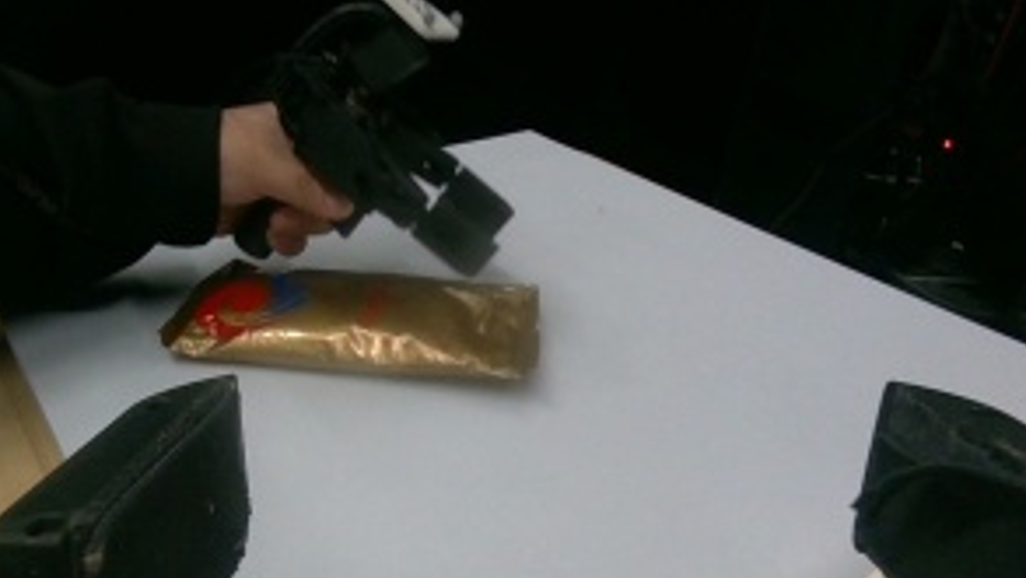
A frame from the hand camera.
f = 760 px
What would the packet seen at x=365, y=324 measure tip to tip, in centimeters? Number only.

19.7

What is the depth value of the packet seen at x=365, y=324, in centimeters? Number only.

39.8

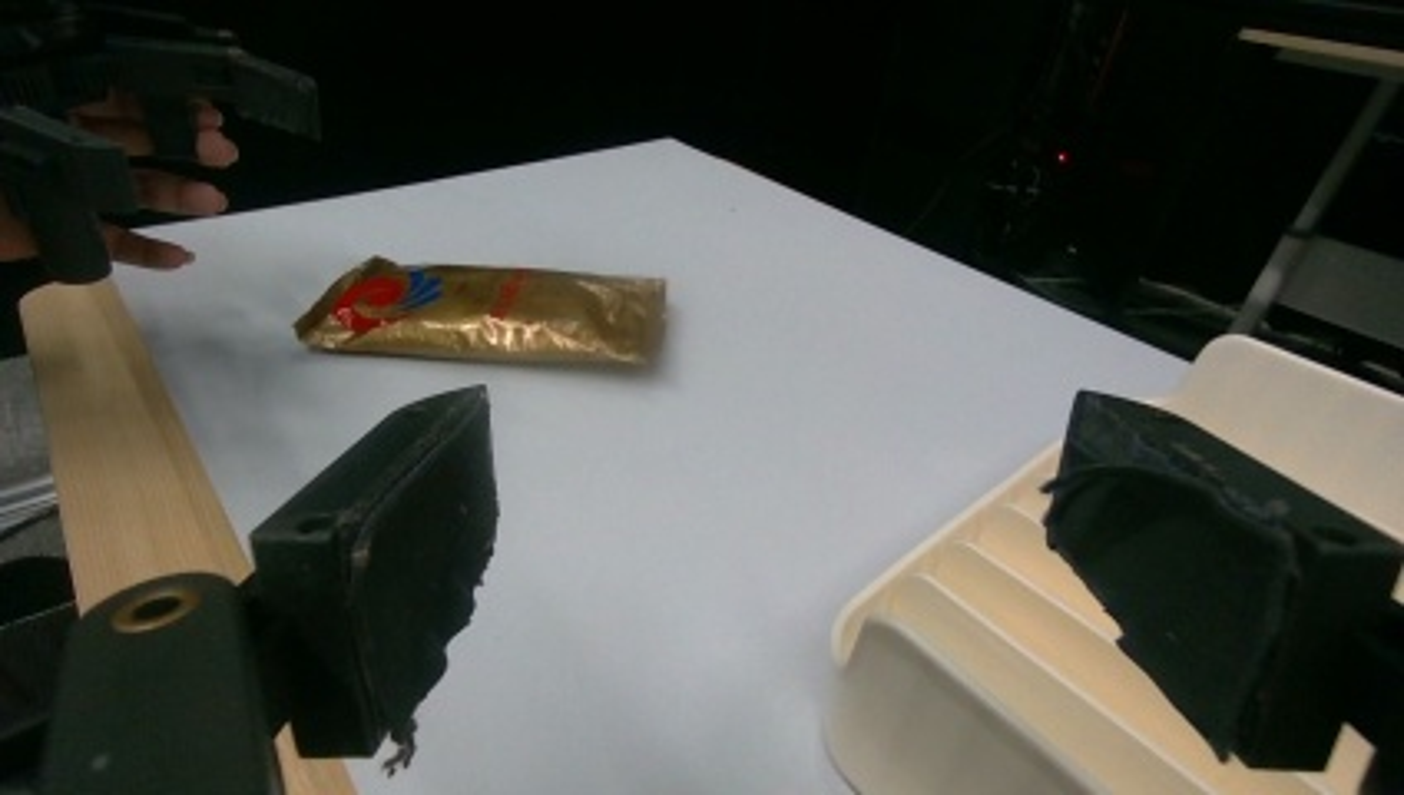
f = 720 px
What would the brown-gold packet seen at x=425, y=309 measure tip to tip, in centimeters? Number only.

19.4

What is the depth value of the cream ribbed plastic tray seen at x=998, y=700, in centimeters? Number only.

15.3

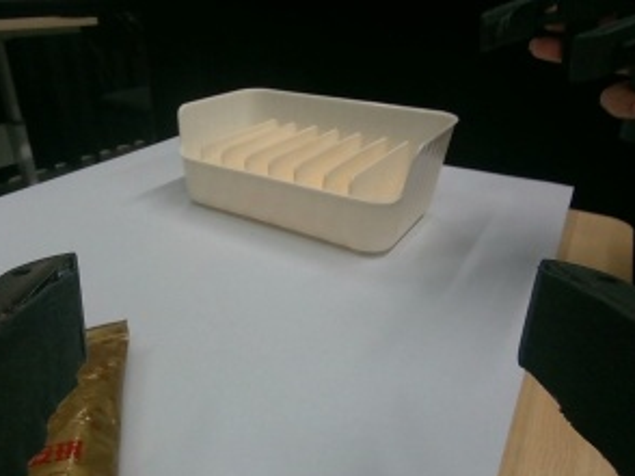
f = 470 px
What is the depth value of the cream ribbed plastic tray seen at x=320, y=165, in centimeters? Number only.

40.7

